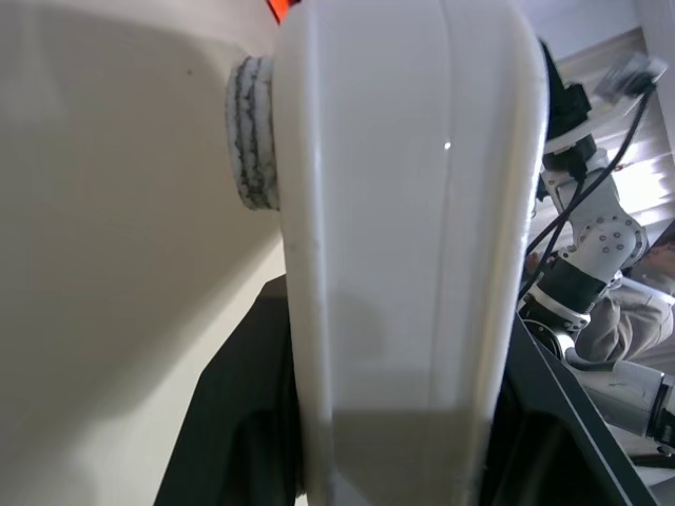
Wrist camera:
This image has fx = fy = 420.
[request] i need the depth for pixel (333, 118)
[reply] 54 mm.
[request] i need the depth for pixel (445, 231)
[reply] 56 mm.
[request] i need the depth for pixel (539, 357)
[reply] 66 mm.
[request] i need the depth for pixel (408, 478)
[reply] 63 mm.
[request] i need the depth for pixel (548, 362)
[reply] 66 mm.
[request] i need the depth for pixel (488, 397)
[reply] 59 mm.
